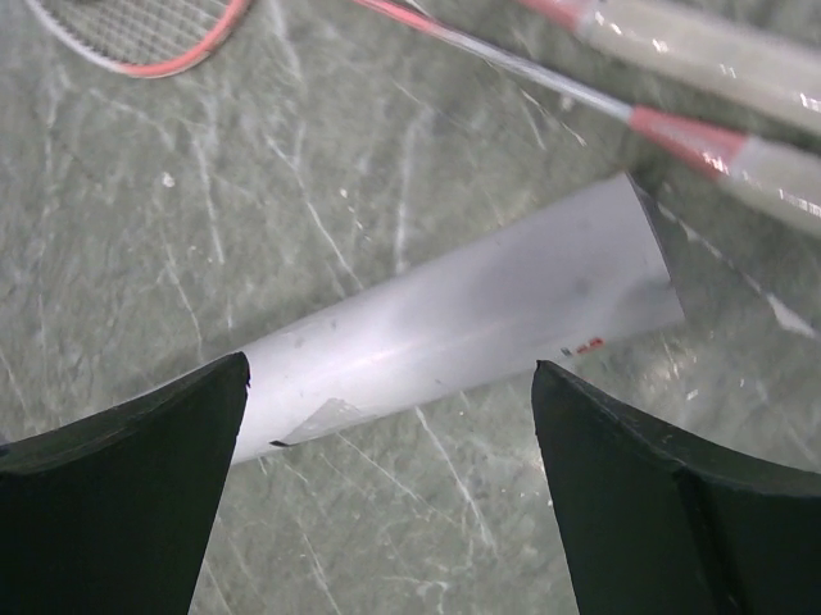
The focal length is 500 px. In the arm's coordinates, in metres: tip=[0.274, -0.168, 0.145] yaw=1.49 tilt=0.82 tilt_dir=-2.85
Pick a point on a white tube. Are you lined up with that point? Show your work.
White tube: pixel (462, 322)
Spot straight below the gripper: (455, 333)
Offset right in the picture ≈ 0.003 m
Offset up in the picture ≈ 0.004 m
Picture right, in the arm's axes = (cos(yaw), sin(yaw)) = (cos(1.49), sin(1.49)) = (0.081, 0.997)
Picture up, in the arm's axes = (-sin(yaw), cos(yaw)) = (-0.997, 0.081)
Move = offset right × picture right + offset up × picture up = 0.003 × (0.081, 0.997) + 0.004 × (-0.997, 0.081) = (-0.004, 0.003) m
Target = tip + move = (0.274, -0.168) + (-0.004, 0.003) = (0.270, -0.165) m
Distance to move = √((-0.004)² + 0.003²) = 0.005 m
Lined up (within 0.02 m)? 0.005 < 0.02, so yes
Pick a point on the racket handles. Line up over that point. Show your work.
Racket handles: pixel (719, 53)
Spot straight below the gripper: (455, 333)
Offset right in the picture ≈ 0.094 m
Offset up in the picture ≈ 0.112 m
Picture right, in the arm's axes = (cos(yaw), sin(yaw)) = (cos(1.49), sin(1.49)) = (0.081, 0.997)
Picture up, in the arm's axes = (-sin(yaw), cos(yaw)) = (-0.997, 0.081)
Move = offset right × picture right + offset up × picture up = 0.094 × (0.081, 0.997) + 0.112 × (-0.997, 0.081) = (-0.104, 0.103) m
Target = tip + move = (0.274, -0.168) + (-0.104, 0.103) = (0.170, -0.065) m
Distance to move = √((-0.104)² + 0.103²) = 0.146 m
Already lined up (within 0.02 m)? 0.146 ≥ 0.02, so no
